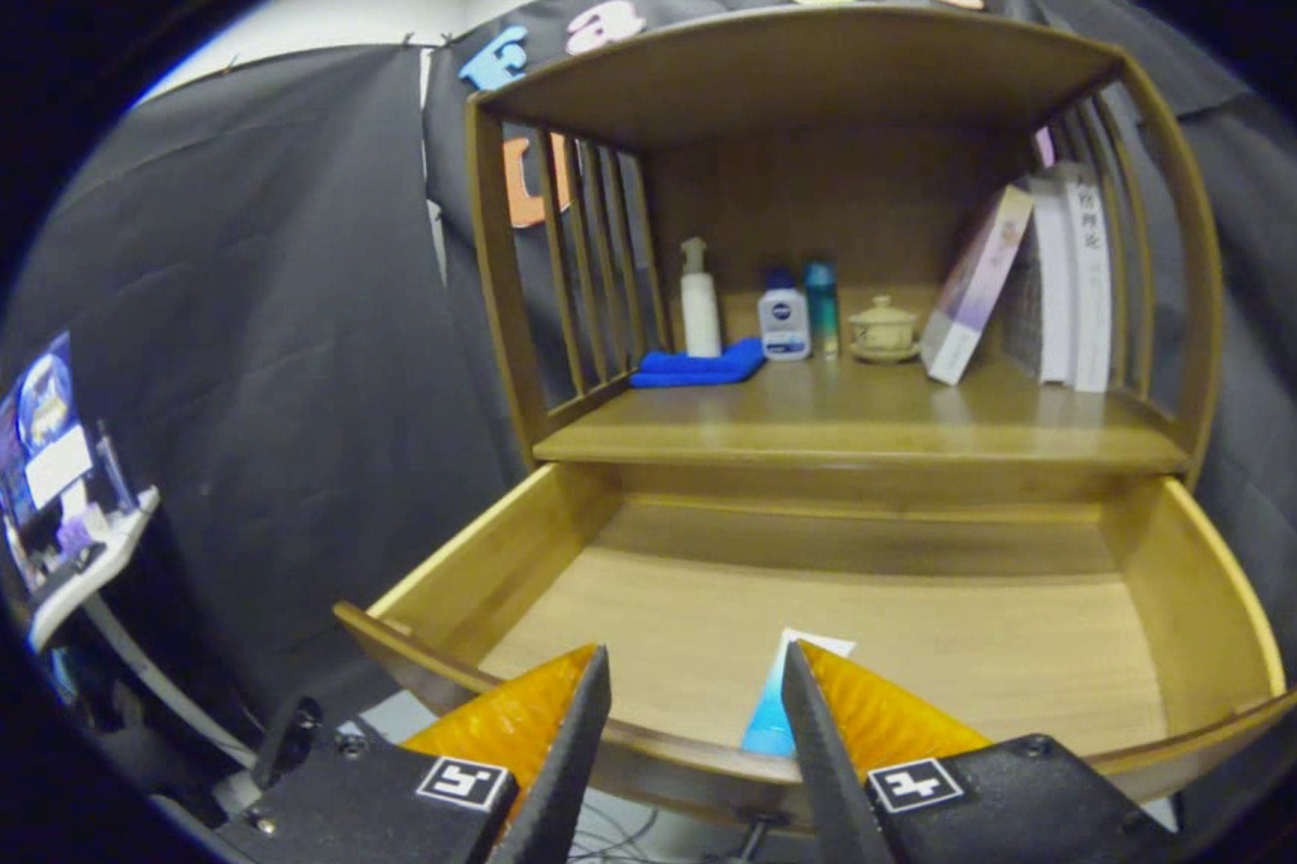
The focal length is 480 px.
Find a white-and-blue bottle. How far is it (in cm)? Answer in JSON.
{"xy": [784, 306], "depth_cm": 56.4}
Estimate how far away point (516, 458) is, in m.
1.278
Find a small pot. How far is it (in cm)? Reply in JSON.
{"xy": [883, 326], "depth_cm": 50.2}
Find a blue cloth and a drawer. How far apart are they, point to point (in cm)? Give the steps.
Blue cloth: at (670, 371), depth ≈ 54.6 cm
Drawer: at (1044, 599), depth ≈ 28.1 cm
Gap across the image ≈ 37.8 cm
Depth gap = 54.6 - 28.1 = 26.5 cm
Straight-line distance = √(gap across the image² + depth gap²) = √(37.8² + 26.5²) = 46.2 cm
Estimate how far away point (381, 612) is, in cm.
22.9
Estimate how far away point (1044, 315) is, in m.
0.363
